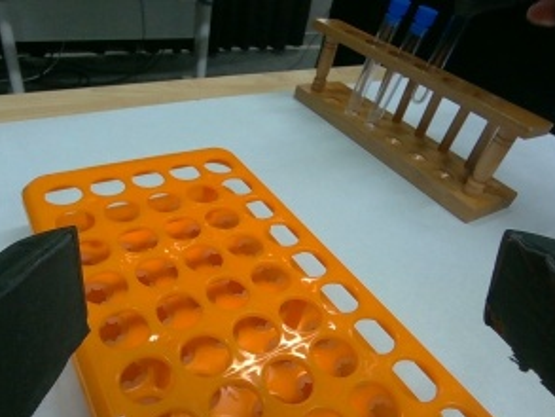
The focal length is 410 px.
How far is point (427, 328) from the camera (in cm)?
24.1
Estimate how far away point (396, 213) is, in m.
0.328
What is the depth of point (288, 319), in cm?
17.7
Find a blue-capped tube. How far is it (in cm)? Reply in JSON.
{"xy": [389, 27], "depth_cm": 36.9}
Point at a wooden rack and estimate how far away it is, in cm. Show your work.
Location: (453, 179)
Edges: (388, 166), (435, 69)
Apparent size = √((435 - 388)² + (166 - 69)²) = 108 px
True size ≈ 8.9 cm
Distance = focal length · true size / apparent size = 410 · 8.9 / 108 = 33.8 cm
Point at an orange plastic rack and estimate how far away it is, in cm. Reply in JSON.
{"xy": [247, 355], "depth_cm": 15.4}
